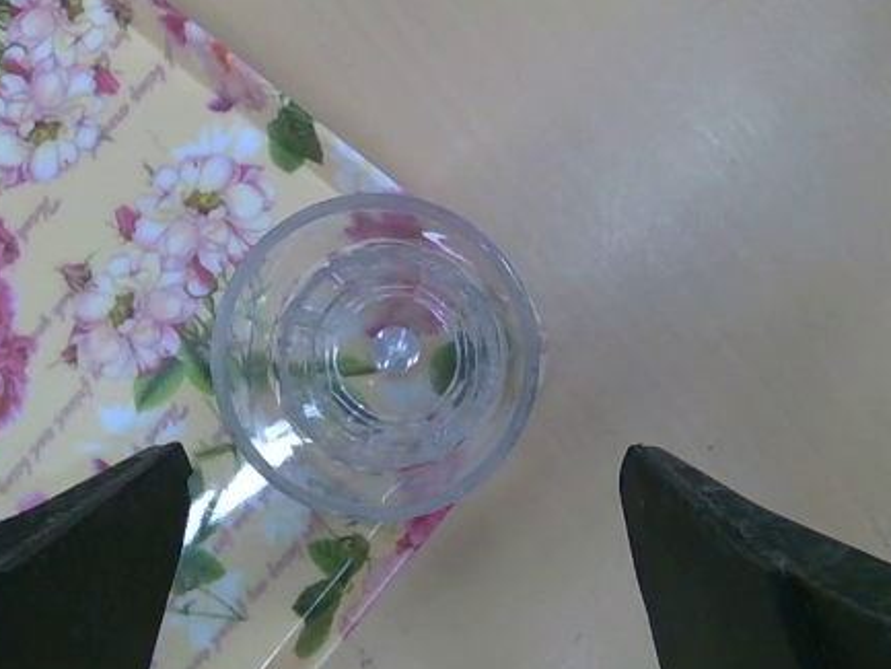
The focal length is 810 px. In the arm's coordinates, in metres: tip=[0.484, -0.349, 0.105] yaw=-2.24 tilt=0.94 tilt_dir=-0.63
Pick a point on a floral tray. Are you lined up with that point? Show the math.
Floral tray: pixel (29, 169)
Going straight down, the gripper lands at: (430, 442)
Offset right in the image ≈ -0.114 m
Offset up in the image ≈ 0.078 m
Image right, in the arm's axes = (cos(yaw), sin(yaw)) = (cos(-2.24), sin(-2.24)) = (-0.620, -0.784)
Image up, in the arm's axes = (-sin(yaw), cos(yaw)) = (0.784, -0.620)
Move = offset right × image right + offset up × image up = -0.114 × (-0.620, -0.784) + 0.078 × (0.784, -0.620) = (0.132, 0.041) m
New position = tip + move = (0.484, -0.349) + (0.132, 0.041) = (0.616, -0.308) m
Distance to move = √(0.132² + 0.041²) = 0.138 m
Lined up (within 0.02 m)? 0.138 ≥ 0.02, so no
